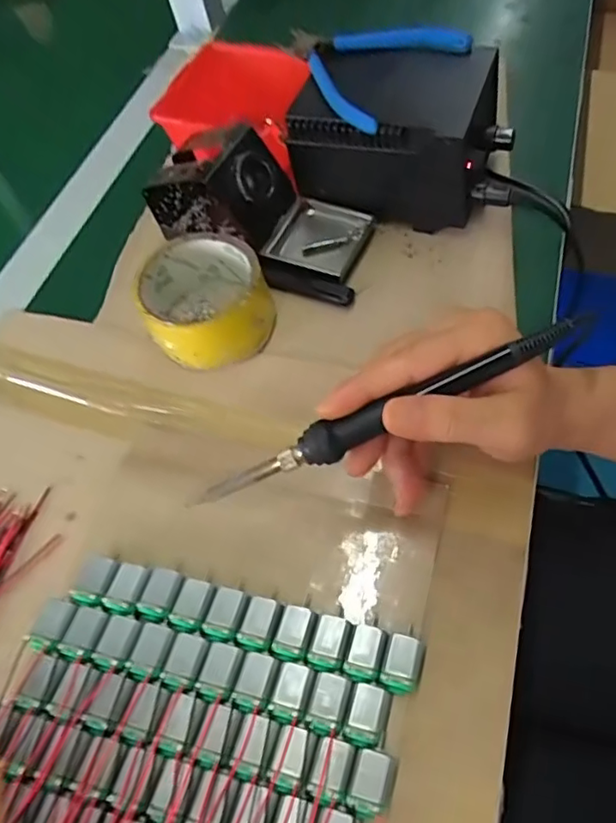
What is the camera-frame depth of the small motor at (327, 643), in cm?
31.0
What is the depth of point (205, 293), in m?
0.39
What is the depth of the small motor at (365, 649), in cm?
30.6
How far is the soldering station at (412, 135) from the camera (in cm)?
46.8
